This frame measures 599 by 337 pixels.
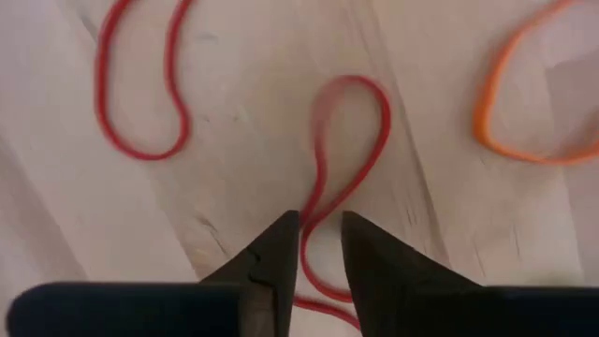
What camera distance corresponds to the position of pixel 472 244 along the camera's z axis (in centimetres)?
11.1

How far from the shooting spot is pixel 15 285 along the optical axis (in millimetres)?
119

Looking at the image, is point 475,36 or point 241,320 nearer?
point 241,320

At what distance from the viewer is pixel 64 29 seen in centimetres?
9.6

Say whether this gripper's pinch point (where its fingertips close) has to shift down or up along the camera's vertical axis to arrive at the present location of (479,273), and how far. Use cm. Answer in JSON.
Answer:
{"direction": "down", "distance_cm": 2.0}

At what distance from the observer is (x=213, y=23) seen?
0.312 feet

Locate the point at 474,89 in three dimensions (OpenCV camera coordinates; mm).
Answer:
(58, -27, 98)

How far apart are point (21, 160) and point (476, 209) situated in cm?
16.3

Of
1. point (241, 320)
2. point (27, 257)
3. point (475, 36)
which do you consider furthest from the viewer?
point (27, 257)

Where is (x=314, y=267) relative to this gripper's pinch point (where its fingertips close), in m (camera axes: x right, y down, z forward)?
(-0.004, 0.018, 0.005)

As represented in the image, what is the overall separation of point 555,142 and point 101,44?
6.05 inches

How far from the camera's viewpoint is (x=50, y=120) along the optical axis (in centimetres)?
10.3

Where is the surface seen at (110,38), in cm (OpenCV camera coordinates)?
(-6.0, -4.3, 9.7)

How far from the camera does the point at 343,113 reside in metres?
0.10

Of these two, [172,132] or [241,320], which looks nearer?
[241,320]

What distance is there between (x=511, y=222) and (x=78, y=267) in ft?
0.54

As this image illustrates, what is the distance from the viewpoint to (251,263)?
2.61 inches

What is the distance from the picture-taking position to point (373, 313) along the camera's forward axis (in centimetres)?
7.7

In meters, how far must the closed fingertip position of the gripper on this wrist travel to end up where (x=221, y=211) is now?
0.04

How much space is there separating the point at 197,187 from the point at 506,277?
0.392ft

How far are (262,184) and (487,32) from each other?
87 mm

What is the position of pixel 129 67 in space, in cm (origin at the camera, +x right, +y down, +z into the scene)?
(-5.5, -3.4, 9.9)

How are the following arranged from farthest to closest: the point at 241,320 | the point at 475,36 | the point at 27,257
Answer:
the point at 27,257 → the point at 475,36 → the point at 241,320

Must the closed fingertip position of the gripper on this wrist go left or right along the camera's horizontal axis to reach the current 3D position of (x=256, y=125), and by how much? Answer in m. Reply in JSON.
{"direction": "left", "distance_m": 0.024}

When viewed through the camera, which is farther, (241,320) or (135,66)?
(135,66)

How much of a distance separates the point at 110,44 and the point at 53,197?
0.06 m

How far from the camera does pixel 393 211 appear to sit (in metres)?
0.11
